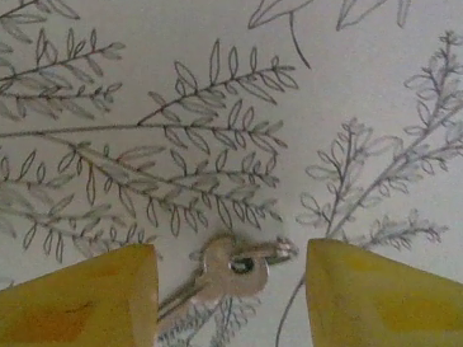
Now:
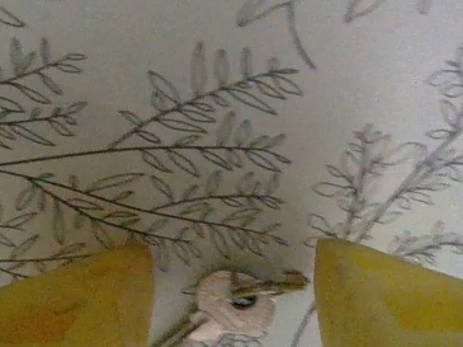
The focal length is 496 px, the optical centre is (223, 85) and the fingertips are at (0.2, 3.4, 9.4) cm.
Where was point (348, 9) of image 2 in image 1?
[338, 19]
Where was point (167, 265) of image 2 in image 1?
[178, 230]
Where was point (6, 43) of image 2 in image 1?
[64, 32]
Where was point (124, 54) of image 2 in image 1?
[156, 46]
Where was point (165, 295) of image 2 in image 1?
[175, 258]
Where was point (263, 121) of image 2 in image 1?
[265, 109]
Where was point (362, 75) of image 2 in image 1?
[349, 75]
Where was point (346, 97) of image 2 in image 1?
[336, 93]
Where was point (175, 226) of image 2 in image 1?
[188, 196]
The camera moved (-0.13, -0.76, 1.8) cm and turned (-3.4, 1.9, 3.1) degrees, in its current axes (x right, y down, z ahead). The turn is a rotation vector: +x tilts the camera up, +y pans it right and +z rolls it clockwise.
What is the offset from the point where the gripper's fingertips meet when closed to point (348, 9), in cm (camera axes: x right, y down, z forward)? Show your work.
Match in image 1: (338, 19)
Lens distortion: small
Without the rotation = (338, 19) rotated by (3.4, -1.9, -3.1) degrees = (317, -16)
Disparity in x = 317 - 348 = -31 px
Pixels from centre = 317 - 223 = 94 px
Depth = (focal length * move right - pixels from centre * move ahead) / disparity = (496 * (-0.13) - 94 * 1.8) / (-31) = (-64.48 - 169.2) / (-31) = -233.68 / (-31) = 7.5 cm
Right of the camera = (x - centre x) * depth / focal length = (348 - 223) * 7.5 / 496 = 1.9 cm
Down from the camera = (y - centre y) * depth / focal length = (9 - 85) * 7.5 / 496 = -1.1 cm
From the fingertips = (right, down, depth) - fingertips = (1.9, -1.1, 7.5) - (0.2, 3.4, 9.4) = (1.7, -4.5, -1.9) cm
If I closed now, would that point be between the fingertips? no
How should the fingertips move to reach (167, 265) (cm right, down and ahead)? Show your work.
Match in image 1: (178, 230)
Lens distortion: small
Without the rotation = (178, 230) rotated by (3.4, -1.9, -3.1) degrees = (169, 202)
Disparity in y = 202 - 265 = -63 px
Pixels from centre = 202 - 85 = 117 px
Depth = (focal length * move down - pixels from centre * move ahead) / disparity = (496 * (-0.76) - 117 * 1.8) / (-63) = (-376.96 - 210.6) / (-63) = -587.56 / (-63) = 9.3 cm
Right of the camera = (x - centre x) * depth / focal length = (167 - 223) * 9.3 / 496 = -1.1 cm
Down from the camera = (y - centre y) * depth / focal length = (265 - 85) * 9.3 / 496 = 3.4 cm
From the fingertips = (right, down, depth) - fingertips = (-1.1, 3.4, 9.3) - (0.2, 3.4, 9.4) = (-1.3, 0.0, -0.1) cm
If I closed now, would that point be between the fingertips? yes
